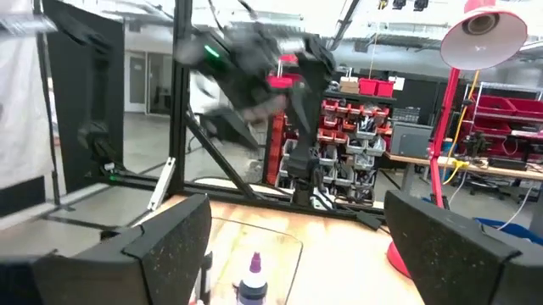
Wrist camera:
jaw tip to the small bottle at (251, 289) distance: 0.25m
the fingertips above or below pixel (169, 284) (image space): above
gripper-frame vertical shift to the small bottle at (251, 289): down: 0.20m
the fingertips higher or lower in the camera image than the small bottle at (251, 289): higher
